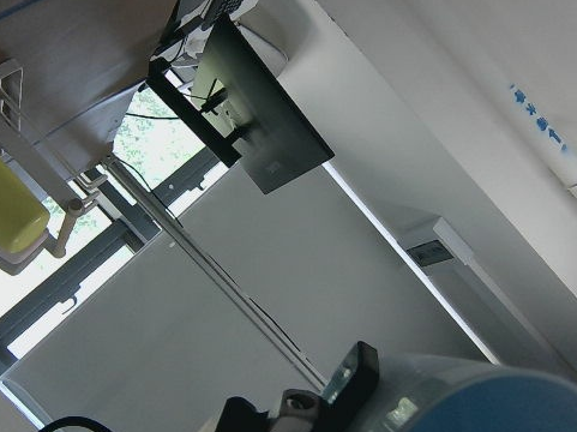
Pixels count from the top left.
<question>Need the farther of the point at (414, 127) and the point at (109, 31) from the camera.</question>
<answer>The point at (414, 127) is further away.</answer>
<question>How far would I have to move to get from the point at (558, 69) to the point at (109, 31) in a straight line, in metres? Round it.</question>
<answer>Around 2.4 m, point to point.</answer>
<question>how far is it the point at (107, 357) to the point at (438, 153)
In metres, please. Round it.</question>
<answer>That's roughly 1.6 m.</answer>
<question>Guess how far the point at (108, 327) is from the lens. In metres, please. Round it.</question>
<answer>Around 2.3 m.</answer>
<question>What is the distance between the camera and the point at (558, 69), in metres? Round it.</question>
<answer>Roughly 2.6 m from the viewpoint.</answer>
